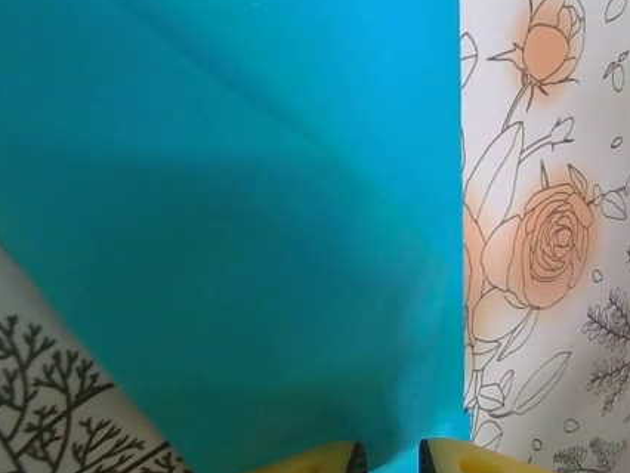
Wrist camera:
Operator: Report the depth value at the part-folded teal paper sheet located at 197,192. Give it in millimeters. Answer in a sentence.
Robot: The distance between the camera and the part-folded teal paper sheet located at 197,192 comes out to 71mm.
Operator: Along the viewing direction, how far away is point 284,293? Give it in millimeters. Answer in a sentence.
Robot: Point 284,293 sits 80mm from the camera.
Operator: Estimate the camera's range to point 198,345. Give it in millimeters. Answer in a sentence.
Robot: In this image, the depth of point 198,345 is roughly 75mm.
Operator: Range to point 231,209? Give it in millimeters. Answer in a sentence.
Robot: The depth at point 231,209 is 74mm.
